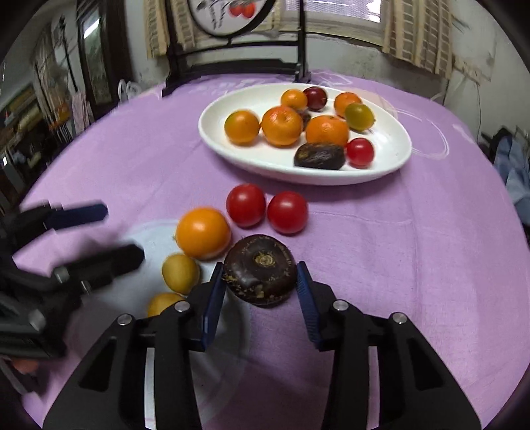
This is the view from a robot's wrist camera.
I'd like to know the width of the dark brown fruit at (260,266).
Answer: 4.2 cm
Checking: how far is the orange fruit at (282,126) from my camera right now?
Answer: 18.7 cm
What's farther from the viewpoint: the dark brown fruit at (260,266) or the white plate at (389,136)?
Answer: The white plate
